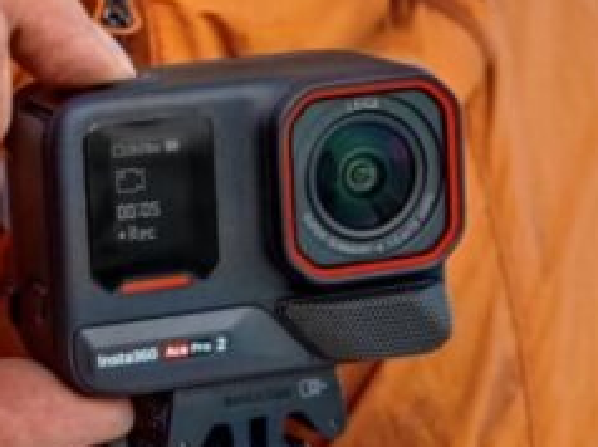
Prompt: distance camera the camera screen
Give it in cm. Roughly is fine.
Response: 52 cm

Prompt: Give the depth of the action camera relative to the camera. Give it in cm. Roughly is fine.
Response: 53 cm

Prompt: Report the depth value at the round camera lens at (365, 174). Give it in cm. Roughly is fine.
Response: 53 cm

